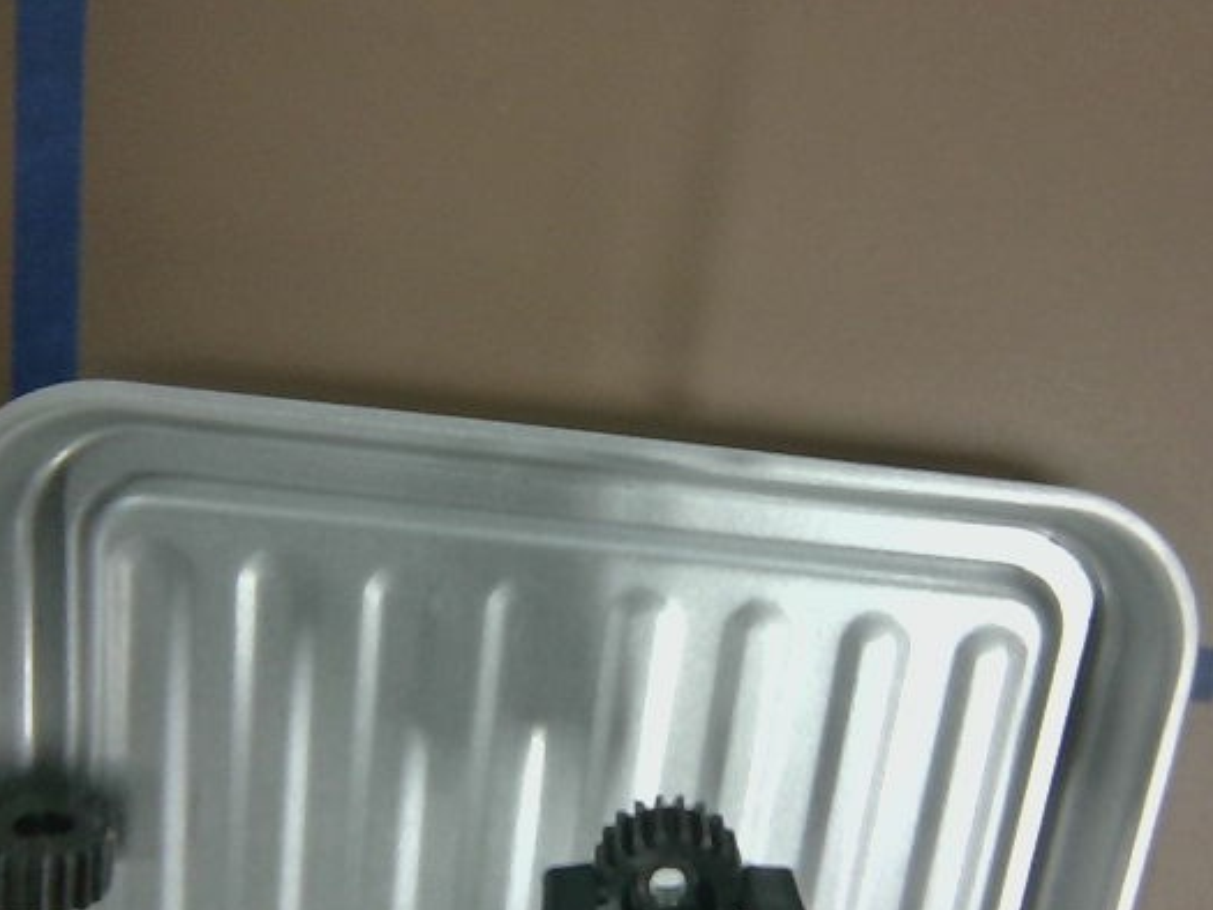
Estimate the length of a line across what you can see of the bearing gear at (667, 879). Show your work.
Real span ≈ 1.9 cm
Edges: (599, 879), (740, 879)
Span in the image = 740 - 599 = 141 px
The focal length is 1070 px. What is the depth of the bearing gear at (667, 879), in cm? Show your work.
Depth = focal length · real span / span in the image = 1070 · 1.9 / 141 = 14.4 cm
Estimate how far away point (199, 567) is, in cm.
17.4
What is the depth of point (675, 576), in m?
0.179
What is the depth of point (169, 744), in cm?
18.1
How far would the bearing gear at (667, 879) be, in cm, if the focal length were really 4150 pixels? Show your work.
Depth = focal length · real span / span in the image = 4150 · 1.9 / 141 = 55.9 cm
